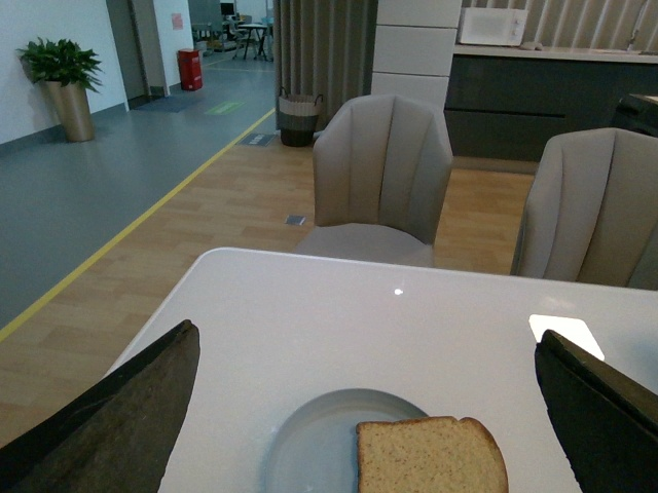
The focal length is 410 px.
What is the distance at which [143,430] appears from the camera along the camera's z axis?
76mm

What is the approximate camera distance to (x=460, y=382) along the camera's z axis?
1.746 feet

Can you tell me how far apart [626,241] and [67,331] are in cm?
194.3

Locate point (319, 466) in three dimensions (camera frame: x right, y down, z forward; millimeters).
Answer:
(-10, 222, 422)

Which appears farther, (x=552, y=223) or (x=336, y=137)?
(x=336, y=137)

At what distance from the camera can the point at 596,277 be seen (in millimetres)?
1132

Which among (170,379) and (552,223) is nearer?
(170,379)

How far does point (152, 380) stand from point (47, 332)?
1.907m

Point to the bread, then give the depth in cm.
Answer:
[430,456], 39.5 cm

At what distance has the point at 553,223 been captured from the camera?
1.050 metres

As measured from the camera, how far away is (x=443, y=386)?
1.727 ft

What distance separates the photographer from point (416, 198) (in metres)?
1.263

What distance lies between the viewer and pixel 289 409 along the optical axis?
0.493m

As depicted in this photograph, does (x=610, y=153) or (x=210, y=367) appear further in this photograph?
(x=610, y=153)

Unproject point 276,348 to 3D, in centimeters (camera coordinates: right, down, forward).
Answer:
(-7.6, 13.9, 59.1)

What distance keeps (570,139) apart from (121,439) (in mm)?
1189

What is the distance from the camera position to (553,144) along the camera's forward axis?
1.031 m

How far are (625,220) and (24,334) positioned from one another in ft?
6.860
